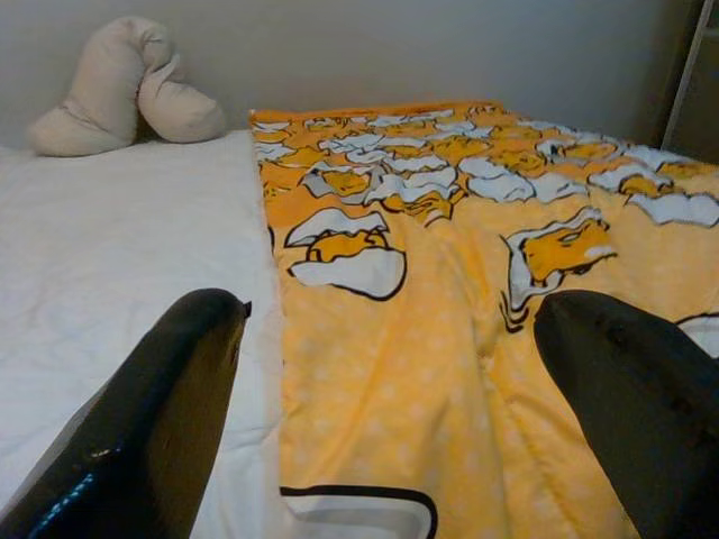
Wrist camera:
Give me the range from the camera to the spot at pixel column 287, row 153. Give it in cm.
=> ~99.8cm
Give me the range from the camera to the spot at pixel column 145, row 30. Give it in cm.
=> ~110.1cm
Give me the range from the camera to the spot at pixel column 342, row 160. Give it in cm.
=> ~93.5cm
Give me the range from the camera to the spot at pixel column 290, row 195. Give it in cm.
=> ~72.5cm
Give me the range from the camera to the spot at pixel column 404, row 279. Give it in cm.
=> ~46.9cm
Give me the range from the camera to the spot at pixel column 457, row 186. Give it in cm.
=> ~75.2cm
